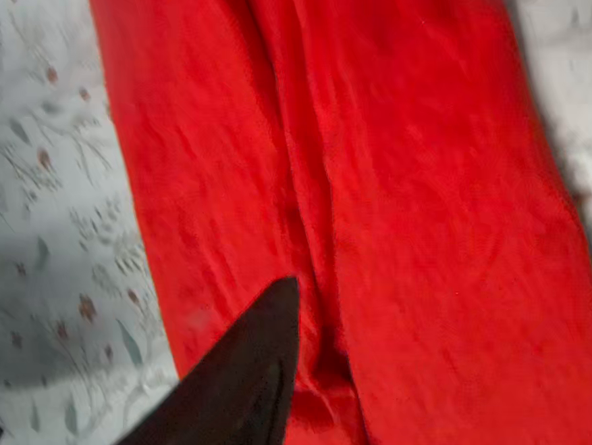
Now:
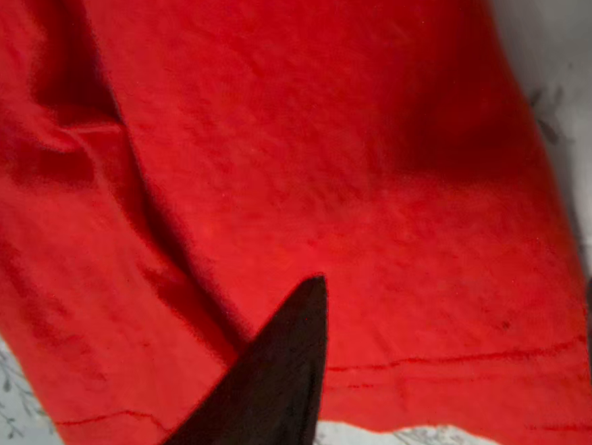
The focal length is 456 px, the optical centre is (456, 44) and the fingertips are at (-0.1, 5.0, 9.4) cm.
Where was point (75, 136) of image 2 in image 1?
[325, 399]
